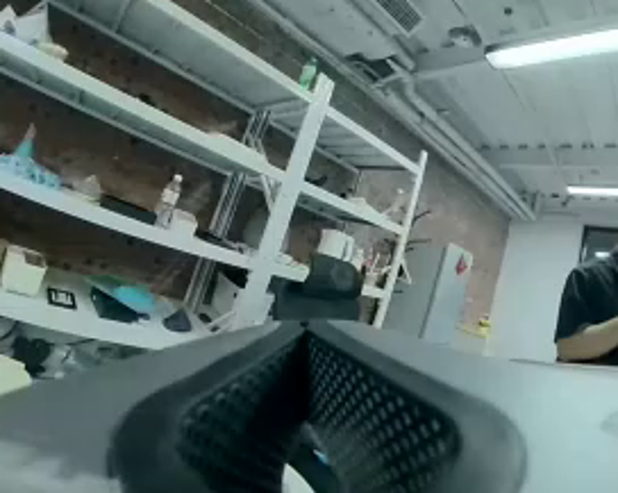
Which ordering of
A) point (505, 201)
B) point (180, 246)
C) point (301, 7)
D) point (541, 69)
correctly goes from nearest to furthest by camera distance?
point (180, 246)
point (301, 7)
point (541, 69)
point (505, 201)

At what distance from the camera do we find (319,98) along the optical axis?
1.523 meters

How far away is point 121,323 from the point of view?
1.289 metres

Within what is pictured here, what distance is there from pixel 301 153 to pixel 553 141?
286.3 centimetres

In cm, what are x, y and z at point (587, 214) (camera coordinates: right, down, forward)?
(379.2, -21.5, 405.6)

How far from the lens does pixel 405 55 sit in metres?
2.134

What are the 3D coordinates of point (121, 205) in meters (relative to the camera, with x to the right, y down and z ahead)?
(-0.679, -0.122, 1.149)

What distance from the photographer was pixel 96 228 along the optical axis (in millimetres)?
1605

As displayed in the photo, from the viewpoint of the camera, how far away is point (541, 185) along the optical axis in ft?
13.158

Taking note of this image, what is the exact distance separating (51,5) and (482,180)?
4021 millimetres

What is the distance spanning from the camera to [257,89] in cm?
161.7

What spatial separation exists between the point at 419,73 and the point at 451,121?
3.159ft

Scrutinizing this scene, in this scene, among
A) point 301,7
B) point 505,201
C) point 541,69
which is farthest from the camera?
point 505,201

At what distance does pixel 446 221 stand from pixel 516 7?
231.2 centimetres

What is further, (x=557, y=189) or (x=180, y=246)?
(x=557, y=189)

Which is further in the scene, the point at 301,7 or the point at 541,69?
the point at 541,69

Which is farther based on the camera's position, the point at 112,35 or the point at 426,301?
the point at 426,301

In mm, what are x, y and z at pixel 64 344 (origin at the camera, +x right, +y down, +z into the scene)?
(-1160, 538, 1497)

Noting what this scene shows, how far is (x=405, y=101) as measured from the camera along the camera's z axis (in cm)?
244.3

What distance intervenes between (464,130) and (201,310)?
9.635 feet

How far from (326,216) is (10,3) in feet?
7.626

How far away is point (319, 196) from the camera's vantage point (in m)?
1.658

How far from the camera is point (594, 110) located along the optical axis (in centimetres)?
218.8
